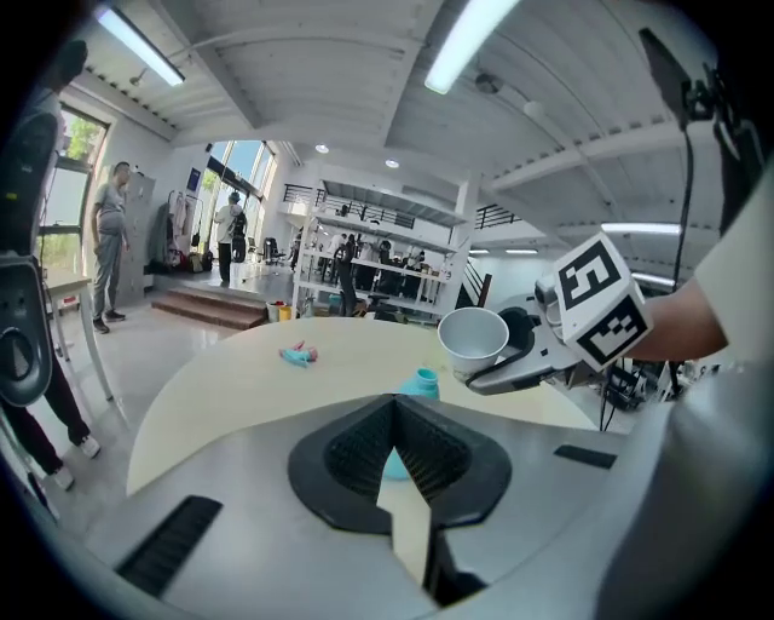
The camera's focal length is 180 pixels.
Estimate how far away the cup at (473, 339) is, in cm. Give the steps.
Real size ~ 7.8 cm
Endpoints: (446, 352), (506, 324)
Apparent size = sqrt((506 - 446)**2 + (352 - 324)**2) = 66 px
Depth = focal length * real size / apparent size = 180 * 7.8 / 66 = 21.3 cm
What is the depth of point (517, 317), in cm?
19.6
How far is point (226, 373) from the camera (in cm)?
26.8
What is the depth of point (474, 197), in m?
2.446
